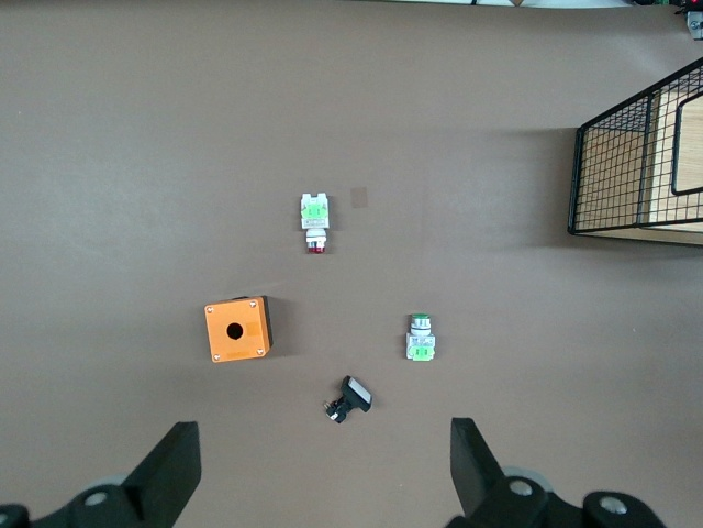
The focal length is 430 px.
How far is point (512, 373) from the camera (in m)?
0.63
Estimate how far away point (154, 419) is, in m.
0.62
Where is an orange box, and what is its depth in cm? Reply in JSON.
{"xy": [237, 321], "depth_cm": 56.1}
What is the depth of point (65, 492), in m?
0.63
